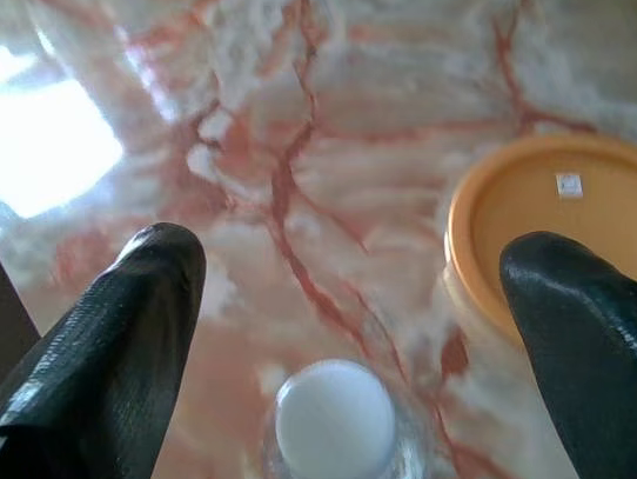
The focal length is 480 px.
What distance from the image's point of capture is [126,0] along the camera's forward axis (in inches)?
17.82

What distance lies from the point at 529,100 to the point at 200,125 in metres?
0.242

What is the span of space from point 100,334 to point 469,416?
0.214 m

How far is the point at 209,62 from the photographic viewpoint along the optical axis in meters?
0.391

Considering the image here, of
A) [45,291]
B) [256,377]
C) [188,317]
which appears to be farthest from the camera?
[45,291]

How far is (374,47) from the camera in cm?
38.2

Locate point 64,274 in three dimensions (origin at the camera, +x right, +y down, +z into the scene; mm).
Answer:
(-161, 22, 301)

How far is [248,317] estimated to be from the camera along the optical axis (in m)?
0.273

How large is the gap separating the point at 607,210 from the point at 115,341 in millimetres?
241

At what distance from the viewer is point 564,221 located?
23.2 cm

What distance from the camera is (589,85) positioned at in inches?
13.47

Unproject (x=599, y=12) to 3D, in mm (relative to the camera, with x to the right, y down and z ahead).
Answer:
(233, -187, 383)

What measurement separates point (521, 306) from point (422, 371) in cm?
16.5

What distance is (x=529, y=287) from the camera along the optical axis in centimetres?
8.9

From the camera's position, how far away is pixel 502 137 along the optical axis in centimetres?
32.3

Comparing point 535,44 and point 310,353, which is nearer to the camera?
point 310,353

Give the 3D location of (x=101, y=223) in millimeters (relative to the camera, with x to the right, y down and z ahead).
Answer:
(-145, -11, 318)

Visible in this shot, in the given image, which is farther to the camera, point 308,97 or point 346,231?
point 308,97

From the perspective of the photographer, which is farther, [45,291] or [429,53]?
[429,53]

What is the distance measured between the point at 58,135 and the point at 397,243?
274 millimetres

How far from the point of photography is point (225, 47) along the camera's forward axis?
399 millimetres

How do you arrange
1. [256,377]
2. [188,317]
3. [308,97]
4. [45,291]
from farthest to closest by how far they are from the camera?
[308,97], [45,291], [256,377], [188,317]

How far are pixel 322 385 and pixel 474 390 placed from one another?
0.151 metres
